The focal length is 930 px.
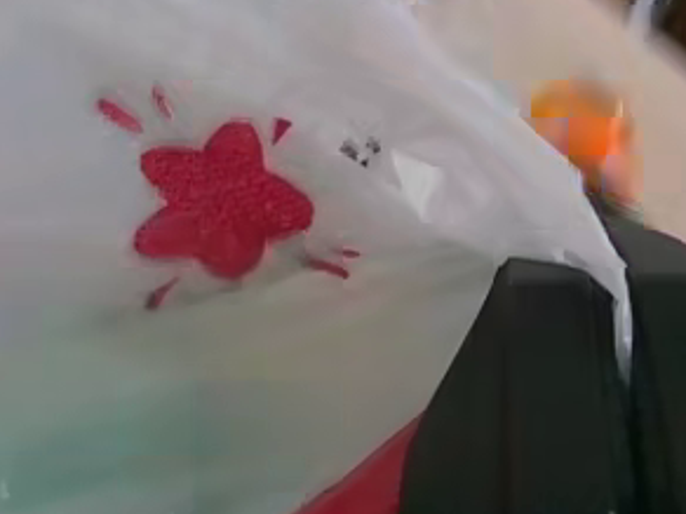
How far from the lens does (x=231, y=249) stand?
122mm

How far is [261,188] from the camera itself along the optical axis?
0.118 metres

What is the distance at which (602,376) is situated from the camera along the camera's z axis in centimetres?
6.9

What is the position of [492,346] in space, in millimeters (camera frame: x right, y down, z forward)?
(12, 7, 73)

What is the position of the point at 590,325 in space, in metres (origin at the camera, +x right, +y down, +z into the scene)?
(0.020, 0.006, 0.073)

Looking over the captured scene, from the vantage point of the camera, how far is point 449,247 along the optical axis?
98 mm

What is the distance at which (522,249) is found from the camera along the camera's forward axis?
8.5 cm

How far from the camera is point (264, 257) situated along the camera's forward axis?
4.71 inches

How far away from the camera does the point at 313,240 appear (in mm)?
115

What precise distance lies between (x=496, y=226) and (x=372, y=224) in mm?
21

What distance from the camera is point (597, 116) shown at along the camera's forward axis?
0.413m
